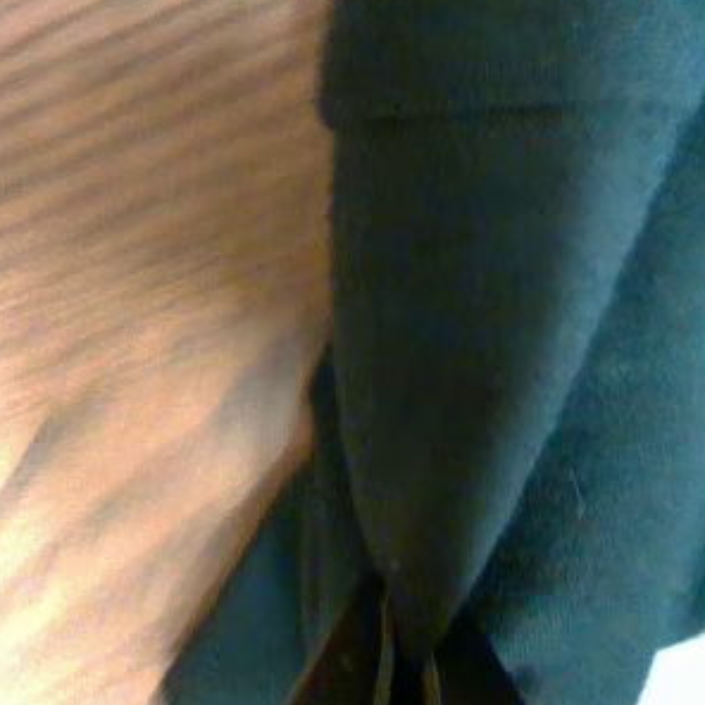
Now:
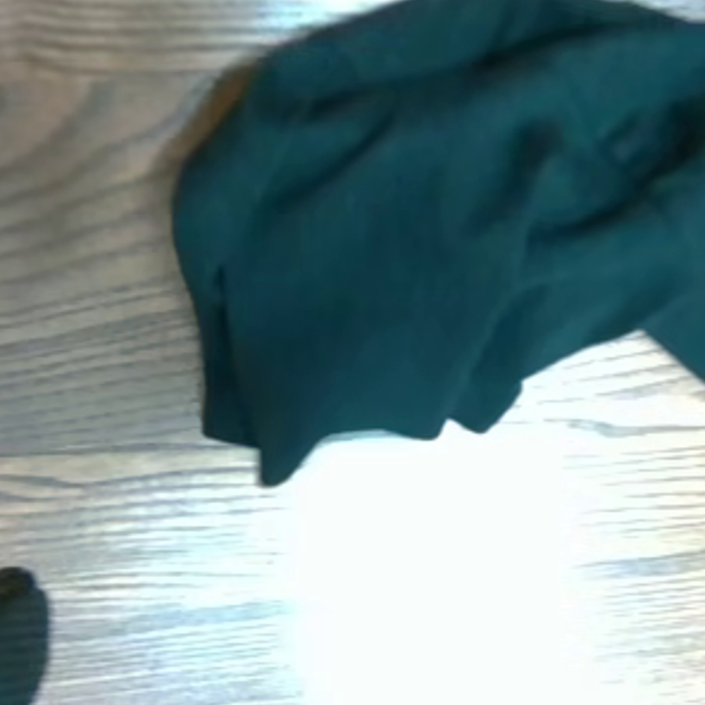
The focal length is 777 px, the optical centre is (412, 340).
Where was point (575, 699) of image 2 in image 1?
out of view
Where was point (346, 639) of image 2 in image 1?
out of view
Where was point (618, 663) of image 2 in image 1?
out of view
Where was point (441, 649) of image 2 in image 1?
out of view
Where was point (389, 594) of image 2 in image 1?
out of view
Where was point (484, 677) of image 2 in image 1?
out of view
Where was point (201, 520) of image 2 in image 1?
out of view
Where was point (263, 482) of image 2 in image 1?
out of view
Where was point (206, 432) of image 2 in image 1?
out of view
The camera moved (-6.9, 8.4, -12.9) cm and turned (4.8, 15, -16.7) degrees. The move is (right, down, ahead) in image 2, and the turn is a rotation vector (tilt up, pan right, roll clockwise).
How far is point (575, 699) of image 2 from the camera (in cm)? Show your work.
In image 1: out of view, so can't triangulate
Estimated depth ≈ 34.3 cm
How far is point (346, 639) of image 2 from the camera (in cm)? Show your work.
In image 1: out of view, so can't triangulate
Estimated depth ≈ 31.2 cm
